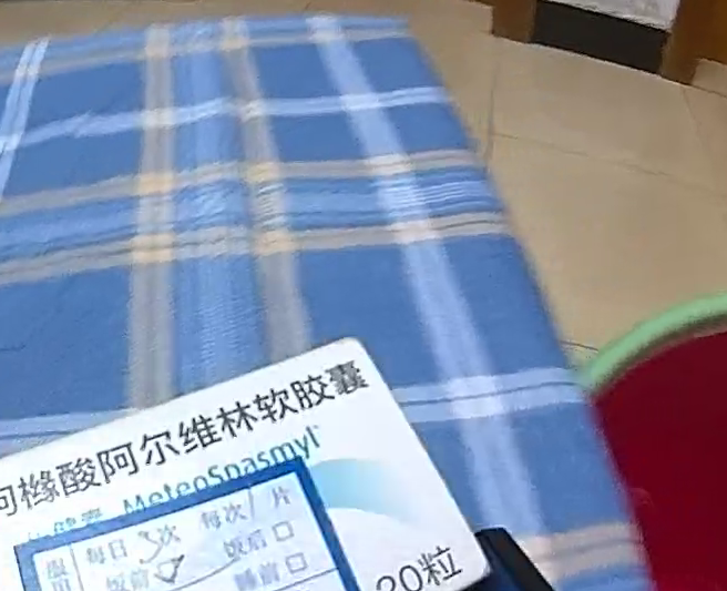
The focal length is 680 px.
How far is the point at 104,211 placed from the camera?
22.5cm

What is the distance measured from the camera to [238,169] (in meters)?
0.245

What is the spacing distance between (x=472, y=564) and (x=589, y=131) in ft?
4.592

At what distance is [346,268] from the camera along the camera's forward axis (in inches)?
8.33

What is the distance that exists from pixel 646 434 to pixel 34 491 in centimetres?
25.4

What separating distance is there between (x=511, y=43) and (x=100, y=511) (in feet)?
5.613

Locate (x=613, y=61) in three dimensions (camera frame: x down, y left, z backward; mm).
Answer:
(-593, -673, -1612)

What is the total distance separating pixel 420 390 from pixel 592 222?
1.059m

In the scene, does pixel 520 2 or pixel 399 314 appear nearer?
pixel 399 314

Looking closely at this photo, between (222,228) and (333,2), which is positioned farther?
(333,2)

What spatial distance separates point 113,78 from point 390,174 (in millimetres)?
146

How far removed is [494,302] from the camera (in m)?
0.206

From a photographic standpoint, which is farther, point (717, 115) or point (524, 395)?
point (717, 115)

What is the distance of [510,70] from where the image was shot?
1.516 m

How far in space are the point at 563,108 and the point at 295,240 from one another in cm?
134.1

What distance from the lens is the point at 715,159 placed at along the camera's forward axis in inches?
53.15

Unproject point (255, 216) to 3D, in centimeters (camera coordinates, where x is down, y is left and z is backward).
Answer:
(-2.6, 3.6, -22.5)

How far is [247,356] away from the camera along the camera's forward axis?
18.4 centimetres

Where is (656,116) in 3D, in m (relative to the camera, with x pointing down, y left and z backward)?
(-0.407, -0.697, -1.441)

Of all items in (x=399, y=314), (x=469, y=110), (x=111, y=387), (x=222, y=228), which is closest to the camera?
(x=111, y=387)

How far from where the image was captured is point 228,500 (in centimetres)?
10.0

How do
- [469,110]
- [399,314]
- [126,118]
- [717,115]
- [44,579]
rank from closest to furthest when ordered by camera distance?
[44,579] → [399,314] → [126,118] → [469,110] → [717,115]

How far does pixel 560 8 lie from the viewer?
154.8cm
